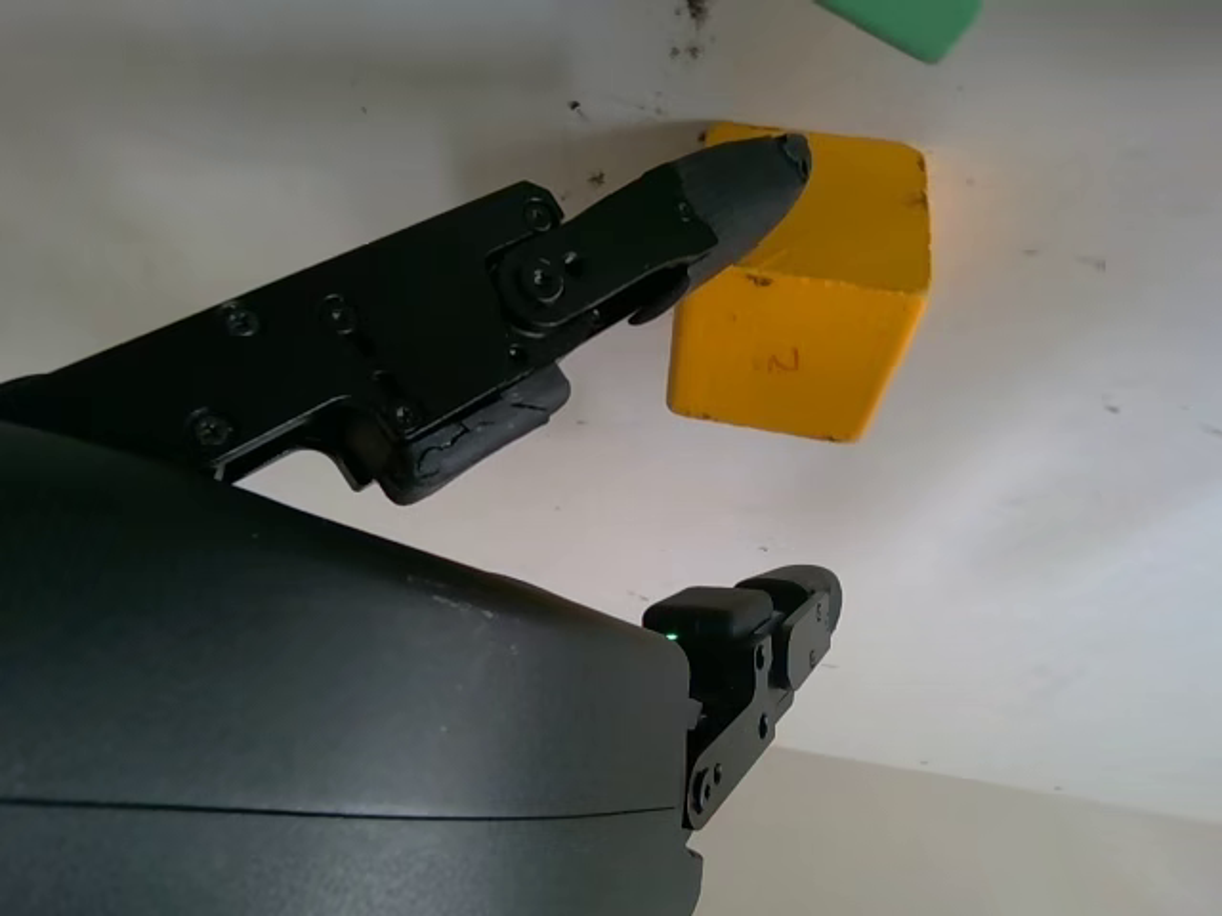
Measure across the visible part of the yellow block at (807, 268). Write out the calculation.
True size ≈ 6.6 cm
Opposite edges: (780, 430), (830, 136)
Size in the image = √((830 − 780)² + (430 − 136)²) = 298 px
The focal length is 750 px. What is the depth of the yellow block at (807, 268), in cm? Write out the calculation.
Depth = focal length × true size ÷ size in the image = 750 × 6.6 ÷ 298 = 16.6 cm
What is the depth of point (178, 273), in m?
0.240
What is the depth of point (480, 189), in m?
0.195
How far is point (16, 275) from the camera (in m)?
0.251
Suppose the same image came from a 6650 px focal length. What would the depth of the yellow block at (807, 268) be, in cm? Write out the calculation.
Depth = focal length × true size ÷ size in the image = 6650 × 6.6 ÷ 298 = 147.3 cm
